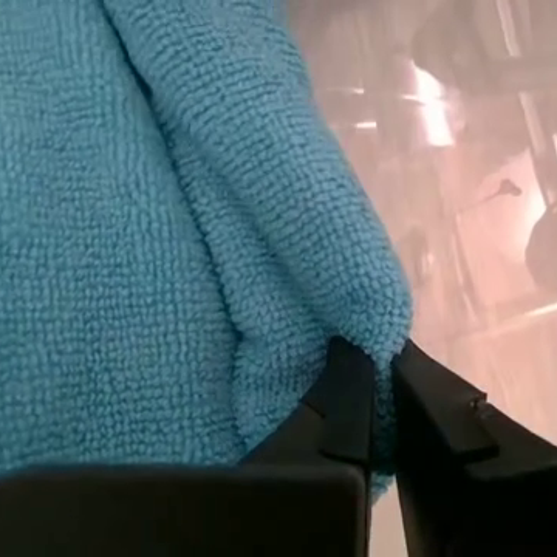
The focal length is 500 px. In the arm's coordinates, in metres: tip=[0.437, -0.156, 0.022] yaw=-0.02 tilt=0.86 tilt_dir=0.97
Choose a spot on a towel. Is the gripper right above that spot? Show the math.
Towel: pixel (112, 249)
Spot straight below the gripper: (339, 378)
Offset right in the image ≈ -0.054 m
Offset up in the image ≈ 0.021 m
Image right, in the arm's axes = (cos(yaw), sin(yaw)) = (cos(-0.02), sin(-0.02)) = (1.000, -0.020)
Image up, in the arm's axes = (-sin(yaw), cos(yaw)) = (0.020, 1.000)
Move = offset right × image right + offset up × image up = -0.054 × (1.000, -0.020) + 0.021 × (0.020, 1.000) = (-0.054, 0.022) m
New position = tip + move = (0.437, -0.156) + (-0.054, 0.022) = (0.383, -0.134) m
Distance to move = √((-0.054)² + 0.022²) = 0.058 m
Lined up (within 0.02 m)? 0.058 ≥ 0.02, so no
